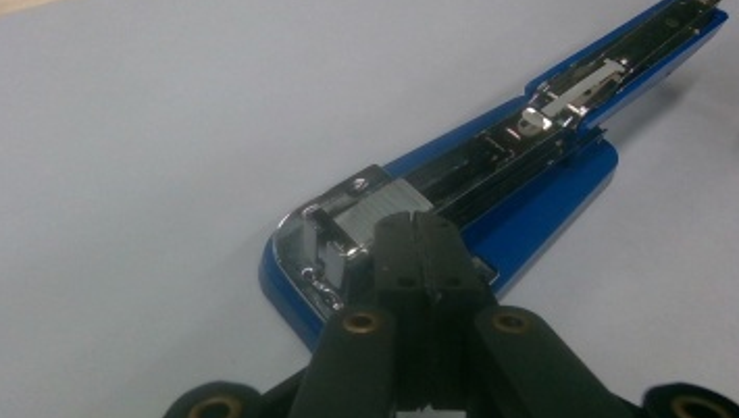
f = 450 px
Q1. From this vantage point, how far off is the opened blue stapler located at [506, 165]?
A1. About 5.2 in.

Q2. depth check: point [429, 169] vs point [275, 184], which is farther
A2. Point [275, 184].

Q3. What distance separates point [80, 337] from the camera?
A3. About 4.7 in.

Q4. How far away does point [34, 188] sit from the point where this was shot?
A4. About 5.9 in.

Q5. Which lies at the greater depth: point [238, 92] or point [286, 258]?
A5. Point [238, 92].

Q6. I'd like the distance from the camera to point [142, 23].
A6. About 8.3 in.

Q7. Straight-line distance, the opened blue stapler located at [506, 165] to point [238, 92]?
A7. About 4.5 in.

